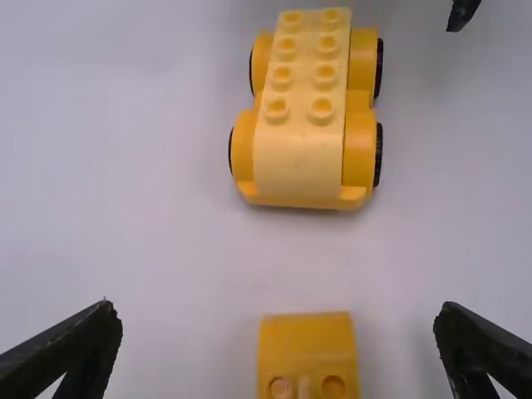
| the small orange-yellow block at (306, 345) separation from fingertips (centimeters) | 1.7 |
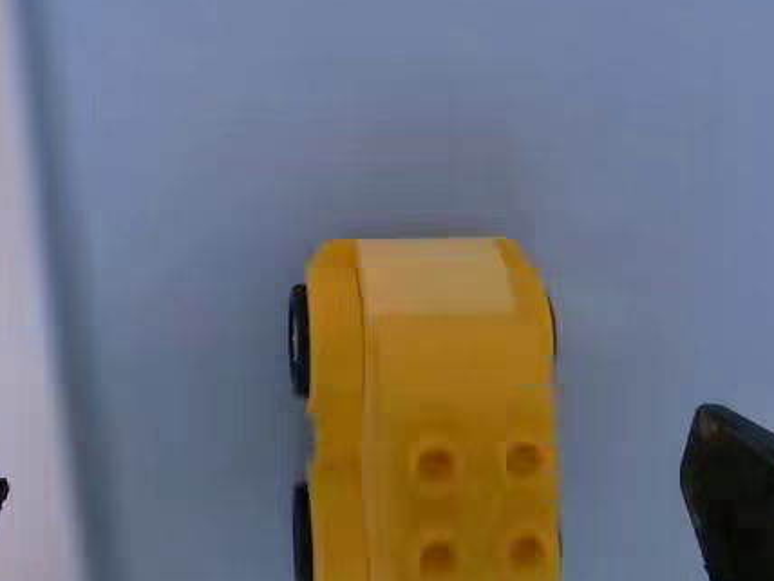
| the yellow car at (453, 362) separation from fingertips (centimeters) | 4.1 |
